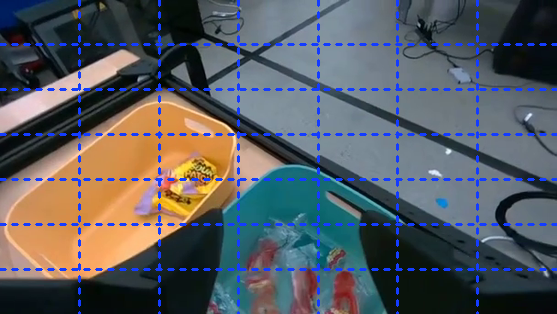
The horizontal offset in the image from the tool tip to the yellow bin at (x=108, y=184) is 19 cm left.
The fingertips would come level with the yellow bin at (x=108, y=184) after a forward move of 22 cm.
